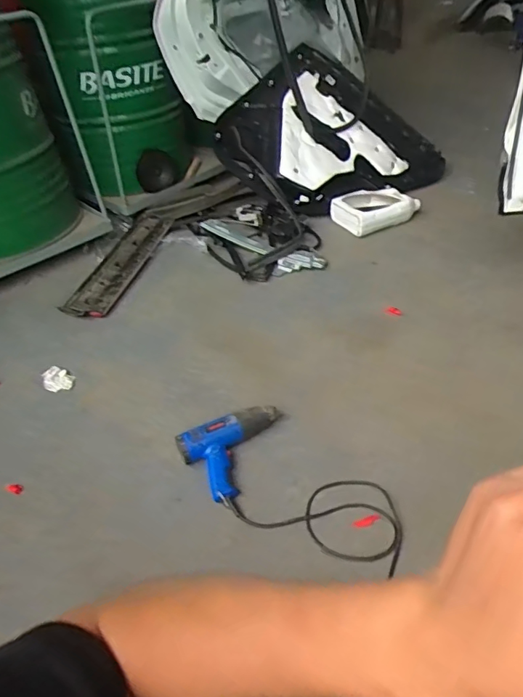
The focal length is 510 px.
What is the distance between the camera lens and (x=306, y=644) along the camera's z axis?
24.6 centimetres

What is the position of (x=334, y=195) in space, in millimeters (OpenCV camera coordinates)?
(289, -605, 2021)

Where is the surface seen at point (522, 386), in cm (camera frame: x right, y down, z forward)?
(64.0, 9.3, 125.2)

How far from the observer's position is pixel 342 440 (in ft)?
3.898

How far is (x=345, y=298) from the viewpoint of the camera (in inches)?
63.48

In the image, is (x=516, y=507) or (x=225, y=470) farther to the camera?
(x=225, y=470)

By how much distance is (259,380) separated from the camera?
134.7cm

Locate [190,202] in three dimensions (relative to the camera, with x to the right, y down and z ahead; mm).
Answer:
(-296, -608, 2134)

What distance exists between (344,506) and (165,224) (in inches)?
54.40

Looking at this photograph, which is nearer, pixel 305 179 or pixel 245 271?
pixel 245 271

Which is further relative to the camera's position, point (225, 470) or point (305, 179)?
point (305, 179)

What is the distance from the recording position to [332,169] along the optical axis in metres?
2.051

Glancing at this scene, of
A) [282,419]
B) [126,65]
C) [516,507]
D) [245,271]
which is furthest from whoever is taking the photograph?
[126,65]

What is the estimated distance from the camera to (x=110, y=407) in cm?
132.1

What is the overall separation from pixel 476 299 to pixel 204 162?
4.929 ft

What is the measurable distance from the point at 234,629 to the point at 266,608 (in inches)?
0.93

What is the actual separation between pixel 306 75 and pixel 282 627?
2213 millimetres

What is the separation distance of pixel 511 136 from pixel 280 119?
1.073m

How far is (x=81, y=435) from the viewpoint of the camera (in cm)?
129.0

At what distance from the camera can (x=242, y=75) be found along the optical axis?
6.777ft

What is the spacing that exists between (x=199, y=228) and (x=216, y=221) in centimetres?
7.6

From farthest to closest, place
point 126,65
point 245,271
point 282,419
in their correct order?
point 126,65
point 245,271
point 282,419

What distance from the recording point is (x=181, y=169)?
2240mm
